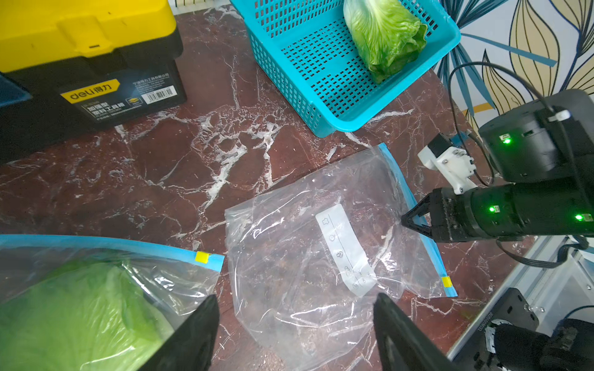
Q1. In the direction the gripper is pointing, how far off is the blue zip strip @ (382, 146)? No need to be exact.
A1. 33 centimeters

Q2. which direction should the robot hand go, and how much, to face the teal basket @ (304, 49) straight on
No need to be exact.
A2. right 2 centimeters / up 13 centimeters

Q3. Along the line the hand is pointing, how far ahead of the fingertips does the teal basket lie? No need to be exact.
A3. 43 centimeters

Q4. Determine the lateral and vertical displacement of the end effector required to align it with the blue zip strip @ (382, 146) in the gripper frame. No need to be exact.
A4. right 17 centimeters / down 3 centimeters

